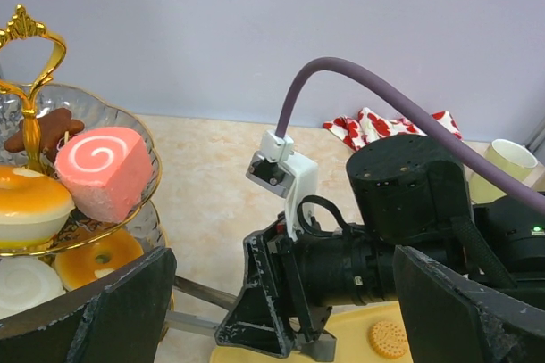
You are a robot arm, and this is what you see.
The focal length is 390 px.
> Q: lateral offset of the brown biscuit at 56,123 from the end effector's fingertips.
Left 15.8 centimetres
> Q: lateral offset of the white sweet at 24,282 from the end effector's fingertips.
Left 18.9 centimetres
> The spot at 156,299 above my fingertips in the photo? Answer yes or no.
No
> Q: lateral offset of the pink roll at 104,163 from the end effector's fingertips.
Left 10.9 centimetres
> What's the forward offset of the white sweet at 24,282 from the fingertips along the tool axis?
About 5.6 centimetres
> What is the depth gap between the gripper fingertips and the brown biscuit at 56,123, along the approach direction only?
About 13.5 centimetres
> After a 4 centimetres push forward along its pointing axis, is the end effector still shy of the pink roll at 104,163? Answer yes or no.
Yes
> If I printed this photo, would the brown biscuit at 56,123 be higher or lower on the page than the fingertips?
Higher
